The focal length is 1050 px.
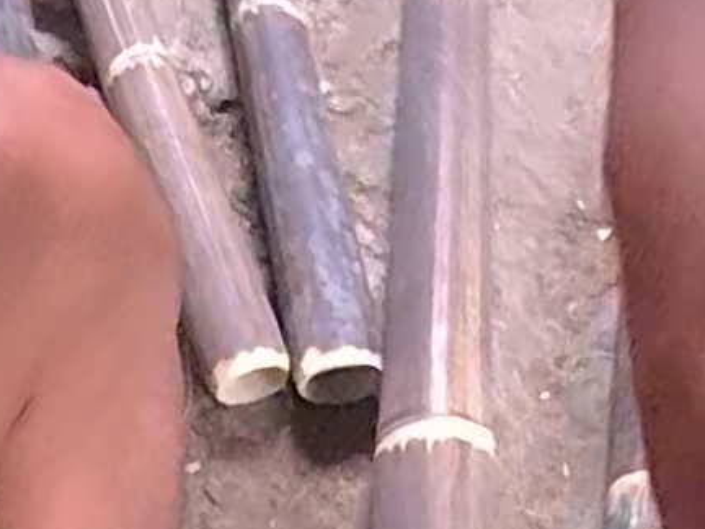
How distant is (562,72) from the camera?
1071 mm

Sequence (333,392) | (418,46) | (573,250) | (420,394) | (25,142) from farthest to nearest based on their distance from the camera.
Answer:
(418,46) → (573,250) → (333,392) → (420,394) → (25,142)

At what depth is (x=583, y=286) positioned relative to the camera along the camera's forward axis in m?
0.87

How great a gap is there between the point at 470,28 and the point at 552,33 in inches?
6.70

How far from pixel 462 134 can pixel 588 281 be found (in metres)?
0.16

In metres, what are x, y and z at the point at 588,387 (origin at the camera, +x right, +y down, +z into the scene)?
(0.178, 0.094, 0.812)

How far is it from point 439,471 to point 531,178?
361 mm

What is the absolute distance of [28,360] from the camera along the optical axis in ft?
1.09

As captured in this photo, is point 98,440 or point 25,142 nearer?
point 25,142

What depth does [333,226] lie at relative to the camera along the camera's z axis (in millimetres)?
819

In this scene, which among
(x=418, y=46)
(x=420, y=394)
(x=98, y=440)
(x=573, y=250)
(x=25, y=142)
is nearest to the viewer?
(x=25, y=142)

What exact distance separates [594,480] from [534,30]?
487mm

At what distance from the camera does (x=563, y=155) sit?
0.99 m

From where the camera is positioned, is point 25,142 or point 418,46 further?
point 418,46

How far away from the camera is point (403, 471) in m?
0.67

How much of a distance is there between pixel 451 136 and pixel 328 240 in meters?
0.13

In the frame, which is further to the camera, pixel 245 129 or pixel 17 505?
pixel 245 129

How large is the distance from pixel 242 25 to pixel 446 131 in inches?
9.51

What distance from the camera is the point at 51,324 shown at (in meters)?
0.33

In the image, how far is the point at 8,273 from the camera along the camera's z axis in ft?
0.98

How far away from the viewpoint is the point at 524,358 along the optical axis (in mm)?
838

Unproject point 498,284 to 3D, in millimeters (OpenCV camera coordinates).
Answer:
(121, 17, 889)

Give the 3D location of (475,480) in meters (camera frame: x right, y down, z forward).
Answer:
(0.077, 0.136, 0.668)
